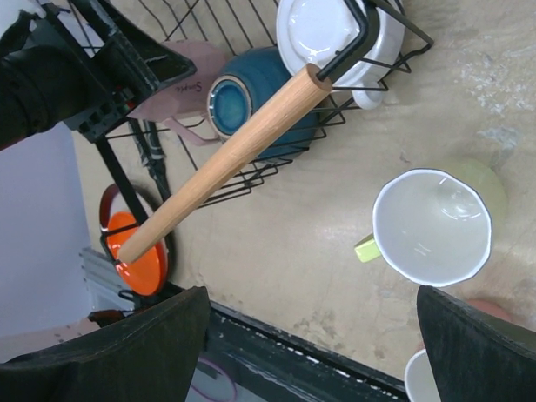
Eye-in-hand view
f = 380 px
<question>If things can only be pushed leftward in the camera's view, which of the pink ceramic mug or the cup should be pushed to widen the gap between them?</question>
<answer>the pink ceramic mug</answer>
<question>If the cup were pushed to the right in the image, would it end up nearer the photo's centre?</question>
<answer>no</answer>
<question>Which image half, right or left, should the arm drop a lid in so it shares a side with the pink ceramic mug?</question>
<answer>left</answer>
